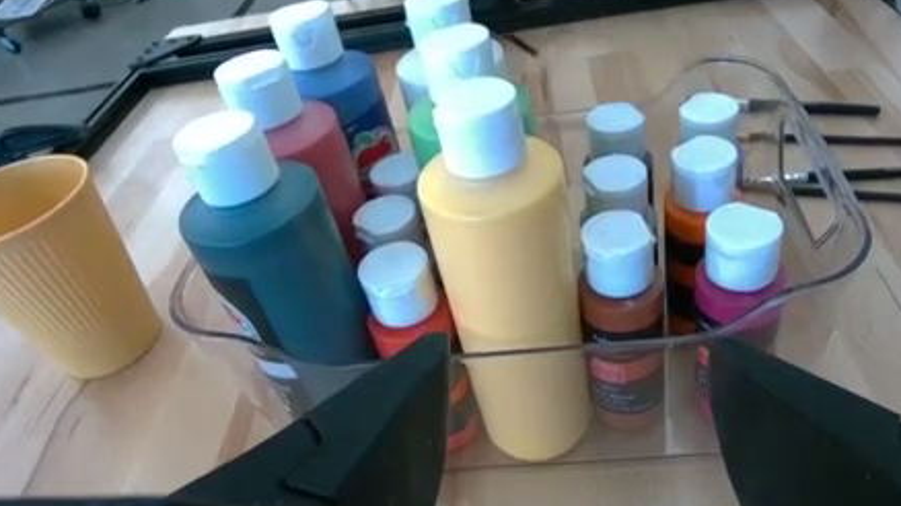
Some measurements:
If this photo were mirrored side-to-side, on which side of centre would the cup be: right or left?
right
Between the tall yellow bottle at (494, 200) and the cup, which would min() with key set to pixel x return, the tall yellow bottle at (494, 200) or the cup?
the cup
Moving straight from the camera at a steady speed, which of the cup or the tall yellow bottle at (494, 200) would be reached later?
the cup
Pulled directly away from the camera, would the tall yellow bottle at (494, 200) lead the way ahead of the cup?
no
